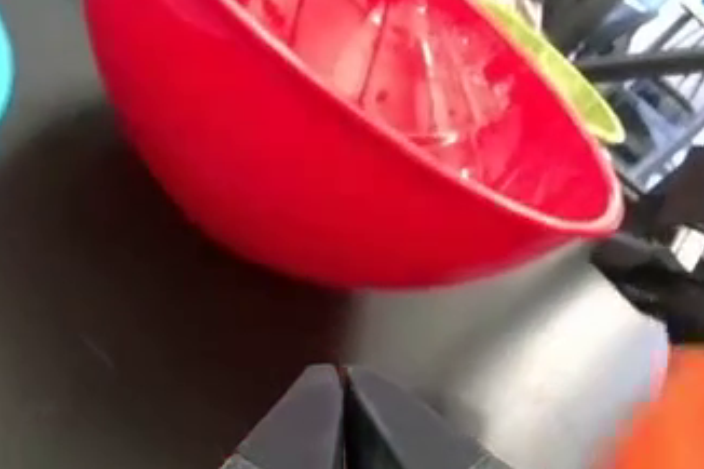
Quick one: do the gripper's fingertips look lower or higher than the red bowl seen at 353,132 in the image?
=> Lower
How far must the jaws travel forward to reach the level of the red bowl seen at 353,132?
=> 9.4 centimeters
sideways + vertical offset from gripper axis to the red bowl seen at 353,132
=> Right by 1.0 centimeters / up by 2.8 centimeters
